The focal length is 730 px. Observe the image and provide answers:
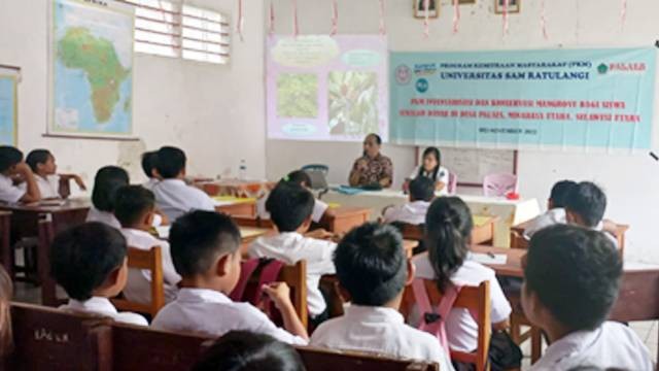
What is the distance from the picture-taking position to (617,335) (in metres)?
1.57

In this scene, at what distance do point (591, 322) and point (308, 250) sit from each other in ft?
4.65

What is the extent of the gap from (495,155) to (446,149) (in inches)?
18.9

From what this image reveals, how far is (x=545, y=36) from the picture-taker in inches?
257

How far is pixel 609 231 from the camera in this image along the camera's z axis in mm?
3592

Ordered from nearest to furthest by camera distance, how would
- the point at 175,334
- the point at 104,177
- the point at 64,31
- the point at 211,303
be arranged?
the point at 175,334
the point at 211,303
the point at 104,177
the point at 64,31

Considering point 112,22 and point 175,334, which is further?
point 112,22

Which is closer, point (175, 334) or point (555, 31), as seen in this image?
point (175, 334)

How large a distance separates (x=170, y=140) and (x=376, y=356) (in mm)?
5799

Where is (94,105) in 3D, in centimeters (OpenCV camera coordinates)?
(-194, -66, 600)

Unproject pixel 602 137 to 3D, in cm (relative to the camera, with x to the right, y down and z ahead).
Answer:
(239, -42, 636)

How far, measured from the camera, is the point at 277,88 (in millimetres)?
7855

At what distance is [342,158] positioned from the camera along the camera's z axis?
298 inches

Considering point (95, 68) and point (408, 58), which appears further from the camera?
point (408, 58)

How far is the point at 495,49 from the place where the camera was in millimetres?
6691

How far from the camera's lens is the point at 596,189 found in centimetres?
308

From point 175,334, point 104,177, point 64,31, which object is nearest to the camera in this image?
point 175,334

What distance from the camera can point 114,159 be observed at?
6238 mm

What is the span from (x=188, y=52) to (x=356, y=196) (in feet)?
7.69

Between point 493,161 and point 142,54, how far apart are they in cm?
336

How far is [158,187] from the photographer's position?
4176 mm

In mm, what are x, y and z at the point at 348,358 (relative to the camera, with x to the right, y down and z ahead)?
(34, 310, 1306)

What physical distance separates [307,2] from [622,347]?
6.54 meters
